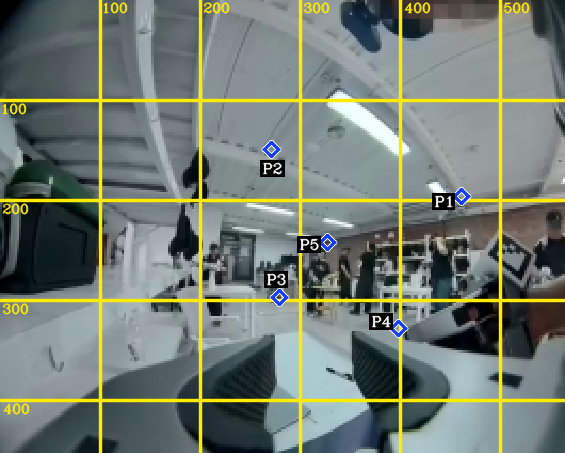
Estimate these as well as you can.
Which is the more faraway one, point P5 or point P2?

point P5

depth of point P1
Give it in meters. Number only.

2.37

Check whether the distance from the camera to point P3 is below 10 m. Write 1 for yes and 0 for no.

1

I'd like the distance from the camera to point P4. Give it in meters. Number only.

2.17

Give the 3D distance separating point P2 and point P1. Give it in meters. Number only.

3.91

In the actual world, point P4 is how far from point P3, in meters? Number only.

3.29

